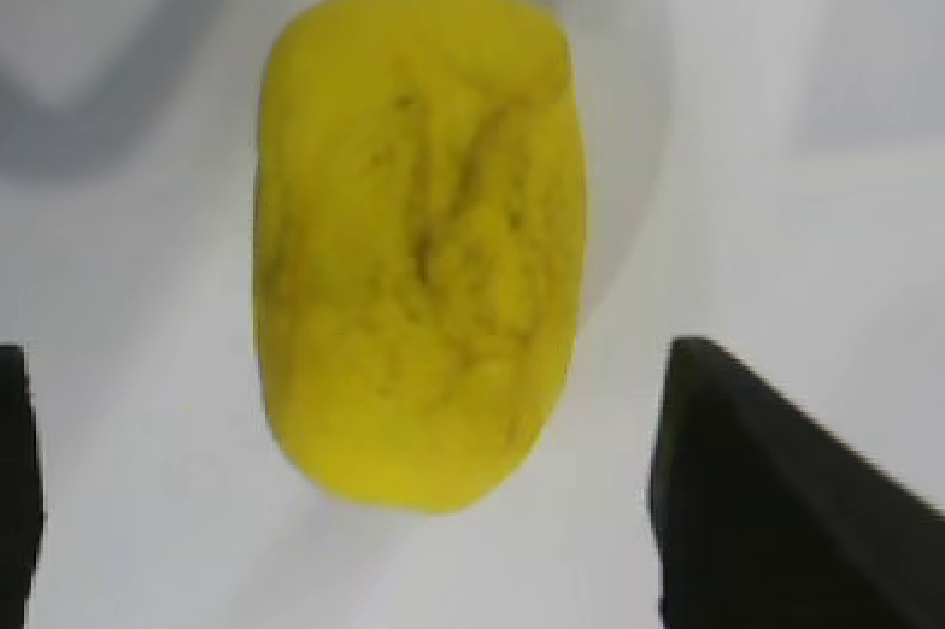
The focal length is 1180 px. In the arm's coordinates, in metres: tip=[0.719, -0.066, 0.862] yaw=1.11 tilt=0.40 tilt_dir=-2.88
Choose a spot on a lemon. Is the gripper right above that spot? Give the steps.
Lemon: at (418, 232)
Spot straight below the gripper: (374, 374)
Error right in the image ≈ 0.005 m
Error up in the image ≈ 0.016 m
Image right, in the arm's axes = (cos(yaw), sin(yaw)) = (cos(1.11), sin(1.11)) = (0.445, 0.896)
Image up, in the arm's axes = (-sin(yaw), cos(yaw)) = (-0.896, 0.445)
Move = error right * image right + error up * image up = 0.005 * (0.445, 0.896) + 0.016 * (-0.896, 0.445) = (-0.012, 0.012) m
New position = tip + move = (0.719, -0.066) + (-0.012, 0.012) = (0.707, -0.054) m
Length of the move = sqrt((-0.012)^2 + 0.012^2) = 0.017 m
Lined up (within 0.02 m)? 0.017 < 0.02, so yes
